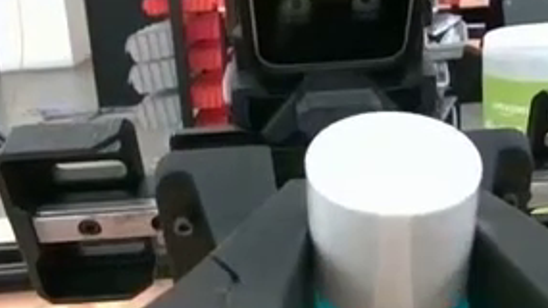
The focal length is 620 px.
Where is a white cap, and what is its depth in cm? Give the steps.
Location: (393, 162)
Endpoints: (310, 220), (473, 220)
Apparent size = 473 - 310 = 163 px
Physical size: about 2.1 cm
Depth = focal length * physical size / apparent size = 620 * 2.1 / 163 = 8.0 cm
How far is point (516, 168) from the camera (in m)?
0.15
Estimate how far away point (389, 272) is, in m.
0.08
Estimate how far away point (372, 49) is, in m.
0.18
